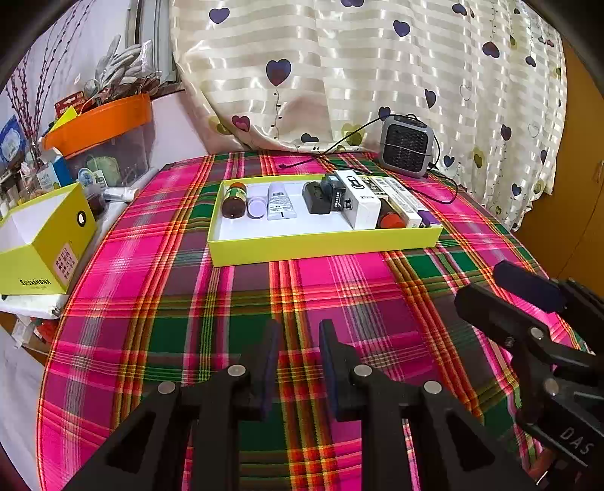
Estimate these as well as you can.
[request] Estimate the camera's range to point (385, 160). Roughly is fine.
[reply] 46 centimeters
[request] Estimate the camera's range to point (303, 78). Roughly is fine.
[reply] 37 centimeters
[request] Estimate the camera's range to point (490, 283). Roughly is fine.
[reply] 23 centimeters
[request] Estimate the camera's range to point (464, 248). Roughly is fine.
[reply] 28 centimeters
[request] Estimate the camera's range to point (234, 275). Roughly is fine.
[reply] 23 centimeters
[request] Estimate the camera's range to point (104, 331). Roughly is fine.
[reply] 16 centimeters
